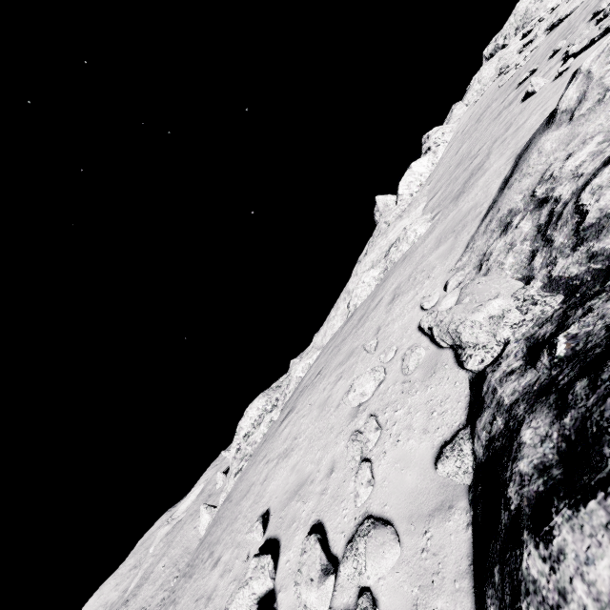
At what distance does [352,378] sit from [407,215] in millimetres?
12117

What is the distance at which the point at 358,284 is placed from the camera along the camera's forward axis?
14.9 m

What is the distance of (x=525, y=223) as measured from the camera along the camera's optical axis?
5625mm

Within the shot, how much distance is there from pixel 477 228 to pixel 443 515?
7.17m

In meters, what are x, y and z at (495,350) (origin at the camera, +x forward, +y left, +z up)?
(4.53, -2.82, -0.67)

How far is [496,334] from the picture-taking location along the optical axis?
15.1ft

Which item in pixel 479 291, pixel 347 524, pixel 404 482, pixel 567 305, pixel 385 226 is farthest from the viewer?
pixel 385 226

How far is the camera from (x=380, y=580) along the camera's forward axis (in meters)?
3.96

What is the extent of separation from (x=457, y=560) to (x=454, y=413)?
1920mm

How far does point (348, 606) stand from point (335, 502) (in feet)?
5.26

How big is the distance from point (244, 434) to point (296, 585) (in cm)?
1432

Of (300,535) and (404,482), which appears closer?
(404,482)

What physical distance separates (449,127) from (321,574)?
104ft

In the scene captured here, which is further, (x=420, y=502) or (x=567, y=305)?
(x=420, y=502)

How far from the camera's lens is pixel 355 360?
9211 millimetres

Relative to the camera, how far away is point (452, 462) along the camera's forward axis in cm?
406

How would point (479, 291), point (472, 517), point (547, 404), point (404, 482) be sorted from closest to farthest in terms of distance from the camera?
point (547, 404) → point (472, 517) → point (404, 482) → point (479, 291)

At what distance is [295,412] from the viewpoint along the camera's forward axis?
11.4 m

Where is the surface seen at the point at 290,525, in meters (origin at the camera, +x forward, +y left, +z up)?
(6.40, 0.31, -4.63)

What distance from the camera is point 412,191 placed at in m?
22.8

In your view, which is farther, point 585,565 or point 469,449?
point 469,449

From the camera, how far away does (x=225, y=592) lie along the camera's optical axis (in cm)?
699

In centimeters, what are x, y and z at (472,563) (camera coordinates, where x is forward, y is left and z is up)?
(327, -179, -277)
